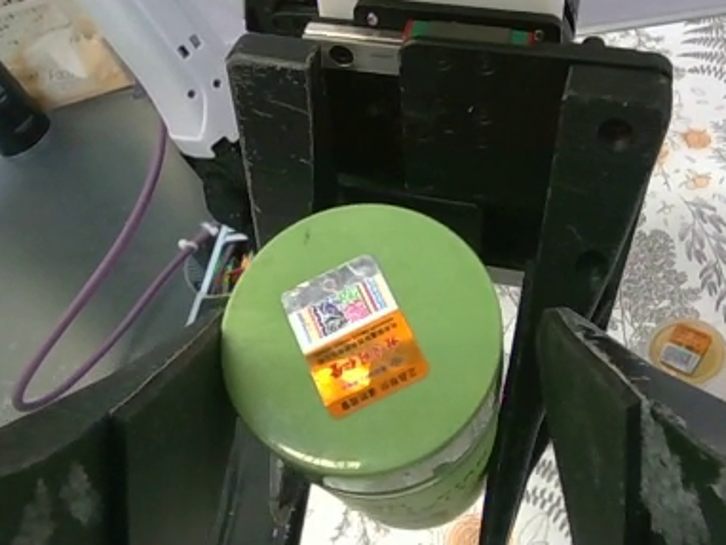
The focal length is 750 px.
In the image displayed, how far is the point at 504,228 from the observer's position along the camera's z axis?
0.693 ft

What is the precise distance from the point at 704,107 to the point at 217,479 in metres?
0.571

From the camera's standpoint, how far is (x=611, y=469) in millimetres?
100

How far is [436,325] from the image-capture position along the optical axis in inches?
4.95

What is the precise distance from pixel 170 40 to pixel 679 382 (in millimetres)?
418

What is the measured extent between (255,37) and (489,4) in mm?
55

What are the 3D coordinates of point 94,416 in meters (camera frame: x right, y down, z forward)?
(-0.033, 0.017, 0.093)

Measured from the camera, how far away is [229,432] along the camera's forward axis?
0.457ft

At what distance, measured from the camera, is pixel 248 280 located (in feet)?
0.442

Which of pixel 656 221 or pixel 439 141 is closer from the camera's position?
pixel 439 141

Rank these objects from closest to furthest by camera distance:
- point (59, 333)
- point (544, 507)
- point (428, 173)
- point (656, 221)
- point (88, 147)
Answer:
point (428, 173) → point (544, 507) → point (656, 221) → point (59, 333) → point (88, 147)

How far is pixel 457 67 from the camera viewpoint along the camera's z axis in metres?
0.168

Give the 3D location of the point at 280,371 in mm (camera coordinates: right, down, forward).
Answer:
(-14, 16, 127)

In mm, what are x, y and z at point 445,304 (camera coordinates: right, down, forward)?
(14, 5, 127)

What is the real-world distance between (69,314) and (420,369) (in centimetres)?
59.8

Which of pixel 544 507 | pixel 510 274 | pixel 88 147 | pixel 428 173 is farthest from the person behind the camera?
pixel 88 147

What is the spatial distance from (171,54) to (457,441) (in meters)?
0.394

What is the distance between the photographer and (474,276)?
0.129 meters

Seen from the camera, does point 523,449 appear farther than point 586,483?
Yes

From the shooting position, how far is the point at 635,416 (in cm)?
9.1

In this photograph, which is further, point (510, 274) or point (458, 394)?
point (510, 274)

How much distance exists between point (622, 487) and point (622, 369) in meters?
0.018

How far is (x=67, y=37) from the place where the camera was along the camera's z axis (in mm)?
826
